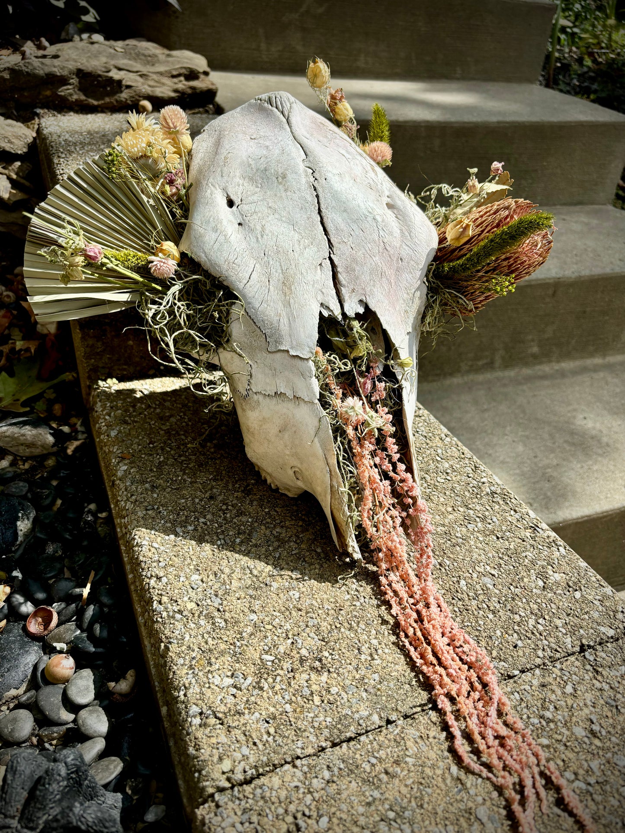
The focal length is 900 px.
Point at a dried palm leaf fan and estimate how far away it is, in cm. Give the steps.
Pixel: (101, 229)
Opposite edges: (41, 319), (139, 169)
Apparent span = √((139 − 41)² + (319 − 169)²) = 179 px
Real span ≈ 17.0 cm
Distance from the camera = focal length × real span ÷ apparent span = 900 × 17.0 ÷ 179 = 85.5 cm
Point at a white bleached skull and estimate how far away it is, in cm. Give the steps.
Pixel: (300, 272)
Opposite edges: (283, 92), (343, 549)
Apparent span = √((343 − 283)² + (549 − 92)²) = 461 px
Real span ≈ 40.8 cm
Distance from the camera = focal length × real span ÷ apparent span = 900 × 40.8 ÷ 461 = 79.7 cm
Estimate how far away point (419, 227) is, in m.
0.832
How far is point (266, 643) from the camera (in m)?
0.740
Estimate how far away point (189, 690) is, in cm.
70.2
